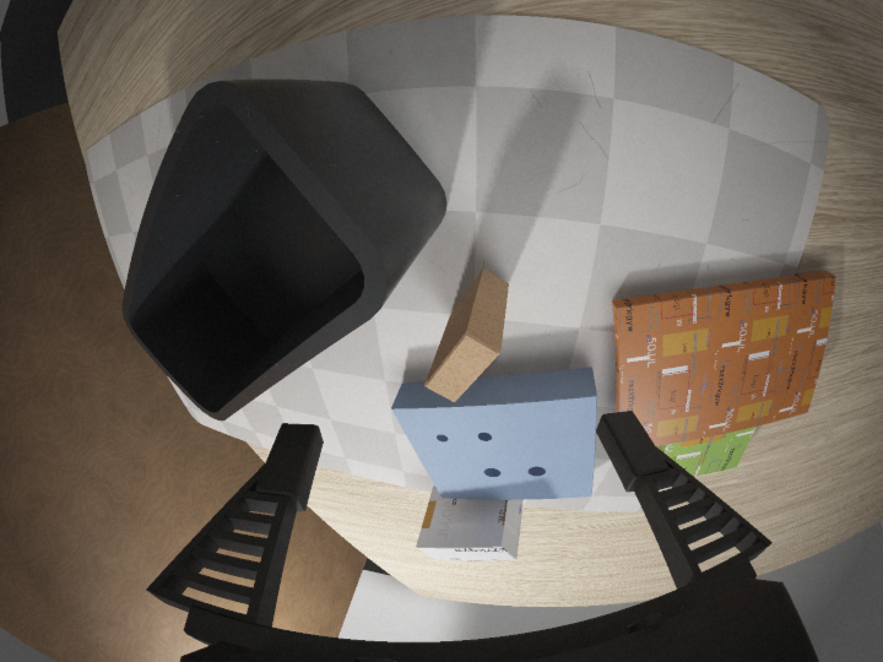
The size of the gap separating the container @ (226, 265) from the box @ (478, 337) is 31 mm.
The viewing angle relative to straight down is 38°.
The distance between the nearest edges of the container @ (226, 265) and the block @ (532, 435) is 70 mm.
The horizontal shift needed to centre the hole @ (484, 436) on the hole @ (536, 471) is 52 mm.
